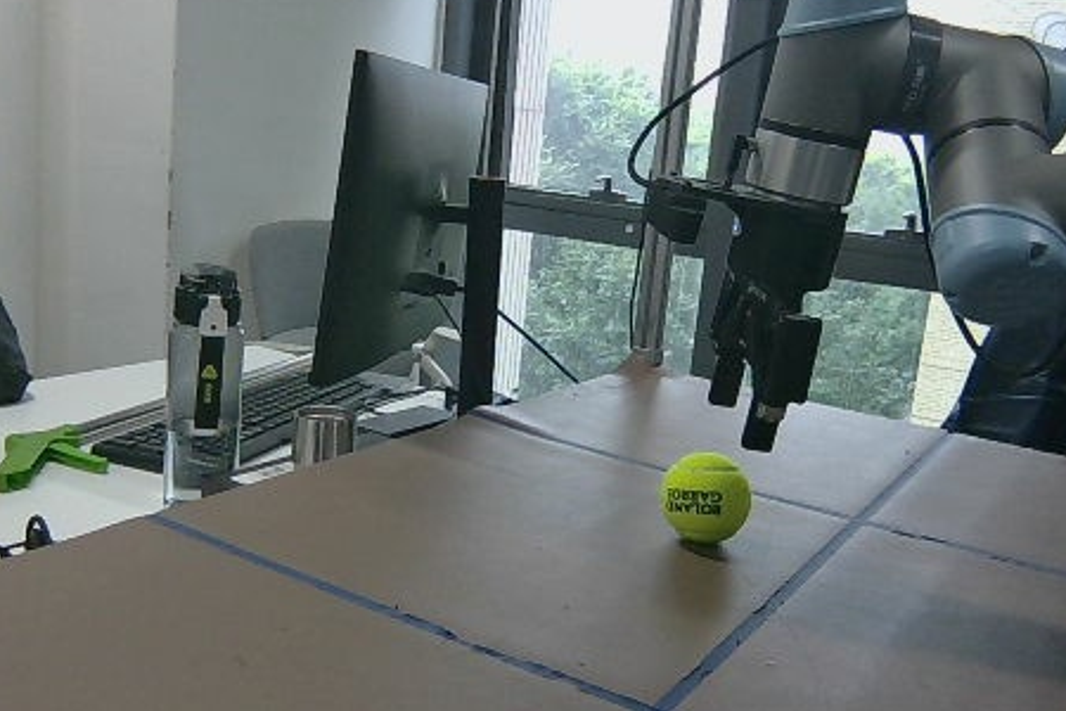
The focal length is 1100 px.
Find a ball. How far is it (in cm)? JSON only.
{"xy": [709, 496], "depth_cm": 80.1}
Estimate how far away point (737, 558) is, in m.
0.81
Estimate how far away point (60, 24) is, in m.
2.36
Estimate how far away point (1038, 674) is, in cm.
66.7
